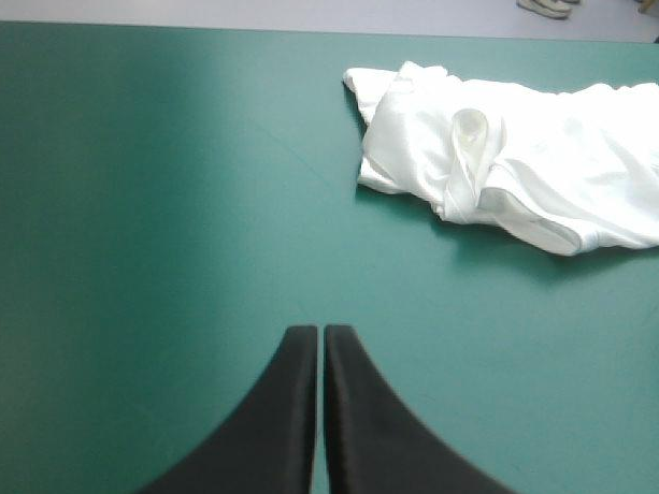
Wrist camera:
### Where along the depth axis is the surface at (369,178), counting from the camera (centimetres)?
About 45.5 centimetres.

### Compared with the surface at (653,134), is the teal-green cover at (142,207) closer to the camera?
Yes.

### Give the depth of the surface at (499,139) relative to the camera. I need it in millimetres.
About 444 millimetres.

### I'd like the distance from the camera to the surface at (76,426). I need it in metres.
About 0.294 metres.

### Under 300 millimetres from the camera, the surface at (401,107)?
No.

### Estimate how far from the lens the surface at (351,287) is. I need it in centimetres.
About 38.4 centimetres.

